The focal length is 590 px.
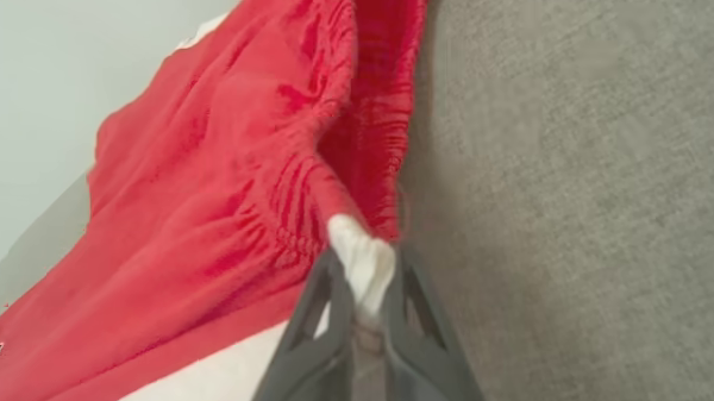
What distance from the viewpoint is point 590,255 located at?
0.435 ft

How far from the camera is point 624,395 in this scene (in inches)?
4.52

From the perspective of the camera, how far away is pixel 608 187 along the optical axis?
13.7 centimetres

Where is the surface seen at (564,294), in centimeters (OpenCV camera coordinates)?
(4.9, 2.2, 13.3)

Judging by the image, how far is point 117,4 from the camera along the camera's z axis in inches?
24.07

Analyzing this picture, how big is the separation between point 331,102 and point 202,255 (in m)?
0.07

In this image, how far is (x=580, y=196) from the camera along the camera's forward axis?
141mm

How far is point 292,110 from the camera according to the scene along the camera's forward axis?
0.20 m

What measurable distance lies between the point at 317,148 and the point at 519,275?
7.4cm

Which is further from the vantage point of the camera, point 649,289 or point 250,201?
point 250,201

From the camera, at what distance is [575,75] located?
0.524ft

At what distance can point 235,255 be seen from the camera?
7.21 inches

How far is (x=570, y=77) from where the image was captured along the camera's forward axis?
16.0cm

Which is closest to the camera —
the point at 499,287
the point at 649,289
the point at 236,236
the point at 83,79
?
the point at 649,289

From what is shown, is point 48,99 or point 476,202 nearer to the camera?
point 476,202

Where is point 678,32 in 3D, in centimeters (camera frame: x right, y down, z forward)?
(8.0, -4.2, 14.4)

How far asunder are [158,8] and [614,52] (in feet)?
1.82

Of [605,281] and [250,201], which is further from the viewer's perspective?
[250,201]

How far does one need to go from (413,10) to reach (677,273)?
14.2 centimetres

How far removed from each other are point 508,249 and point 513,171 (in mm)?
23

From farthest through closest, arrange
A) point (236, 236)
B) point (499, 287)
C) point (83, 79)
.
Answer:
point (83, 79)
point (236, 236)
point (499, 287)

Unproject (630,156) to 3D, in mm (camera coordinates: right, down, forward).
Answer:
(65, -11, 137)

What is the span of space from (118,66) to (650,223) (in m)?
0.64
